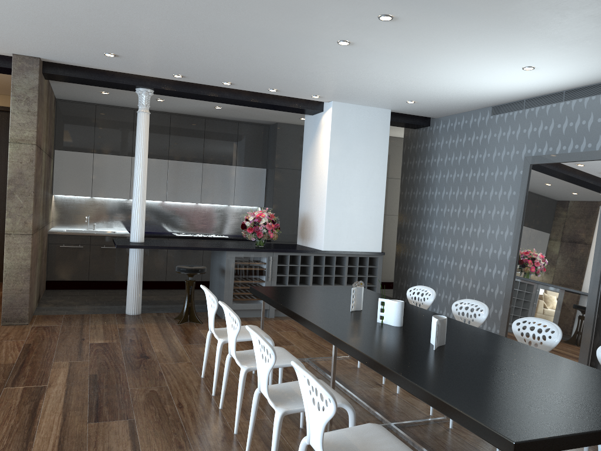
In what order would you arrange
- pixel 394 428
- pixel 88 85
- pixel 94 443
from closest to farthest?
pixel 94 443
pixel 394 428
pixel 88 85

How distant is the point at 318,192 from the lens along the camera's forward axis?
7.44 metres

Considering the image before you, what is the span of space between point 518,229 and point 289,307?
11.3ft

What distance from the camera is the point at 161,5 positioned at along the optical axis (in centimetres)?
399

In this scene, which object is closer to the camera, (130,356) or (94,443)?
(94,443)

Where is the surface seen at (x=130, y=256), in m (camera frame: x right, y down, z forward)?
(-2.19, 0.40, 6.70)

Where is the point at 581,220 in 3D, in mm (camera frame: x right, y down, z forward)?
(2930, -52, 5418)

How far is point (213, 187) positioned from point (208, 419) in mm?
6072

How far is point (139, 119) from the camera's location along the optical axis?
6630 millimetres

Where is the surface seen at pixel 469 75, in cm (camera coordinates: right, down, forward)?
(176, -156, 541)

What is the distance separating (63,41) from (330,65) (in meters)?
2.65

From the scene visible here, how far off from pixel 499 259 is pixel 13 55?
617cm

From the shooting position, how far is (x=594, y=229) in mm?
5263

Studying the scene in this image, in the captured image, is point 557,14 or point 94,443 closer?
point 94,443

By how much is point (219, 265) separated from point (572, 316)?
169 inches

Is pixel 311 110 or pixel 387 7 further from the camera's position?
pixel 311 110

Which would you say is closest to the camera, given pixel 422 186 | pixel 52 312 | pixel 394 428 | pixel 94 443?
pixel 94 443

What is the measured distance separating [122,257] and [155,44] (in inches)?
170

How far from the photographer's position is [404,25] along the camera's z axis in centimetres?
409

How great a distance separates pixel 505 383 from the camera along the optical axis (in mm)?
2532

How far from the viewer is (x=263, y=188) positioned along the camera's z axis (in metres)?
9.64

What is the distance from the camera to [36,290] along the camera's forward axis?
665 cm

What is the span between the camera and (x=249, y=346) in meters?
5.58
